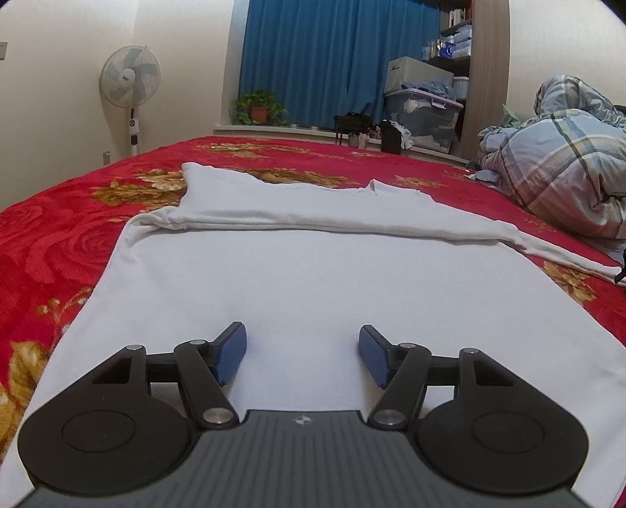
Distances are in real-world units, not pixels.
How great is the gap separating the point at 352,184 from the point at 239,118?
1.900 m

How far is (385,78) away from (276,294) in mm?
2768

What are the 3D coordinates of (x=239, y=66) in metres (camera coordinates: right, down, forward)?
(-0.582, -1.730, 2.111)

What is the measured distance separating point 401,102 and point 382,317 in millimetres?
2389

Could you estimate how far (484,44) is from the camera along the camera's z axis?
152.7 cm

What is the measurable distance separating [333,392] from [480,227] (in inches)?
13.82

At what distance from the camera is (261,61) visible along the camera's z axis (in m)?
2.164

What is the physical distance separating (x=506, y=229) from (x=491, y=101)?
2.213m

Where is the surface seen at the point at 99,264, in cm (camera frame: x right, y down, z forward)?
(-17.2, 0.3, 20.0)

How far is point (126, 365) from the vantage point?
0.261 feet

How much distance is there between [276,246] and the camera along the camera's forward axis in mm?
259

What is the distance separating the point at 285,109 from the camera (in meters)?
2.382

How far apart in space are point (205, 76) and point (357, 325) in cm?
214.1

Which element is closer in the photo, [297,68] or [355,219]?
[355,219]

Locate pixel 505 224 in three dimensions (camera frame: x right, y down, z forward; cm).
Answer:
(31.7, -6.0, 38.1)

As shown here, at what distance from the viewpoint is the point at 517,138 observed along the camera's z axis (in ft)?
2.695

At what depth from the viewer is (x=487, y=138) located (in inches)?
51.98

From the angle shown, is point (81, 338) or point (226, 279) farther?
point (226, 279)

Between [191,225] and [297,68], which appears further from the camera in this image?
[297,68]

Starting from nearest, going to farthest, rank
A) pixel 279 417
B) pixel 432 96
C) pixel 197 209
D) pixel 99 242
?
pixel 279 417 → pixel 99 242 → pixel 197 209 → pixel 432 96

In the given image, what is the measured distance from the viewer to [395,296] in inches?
8.18

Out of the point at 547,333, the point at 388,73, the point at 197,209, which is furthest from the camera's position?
the point at 388,73

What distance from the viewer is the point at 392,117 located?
7.341 feet
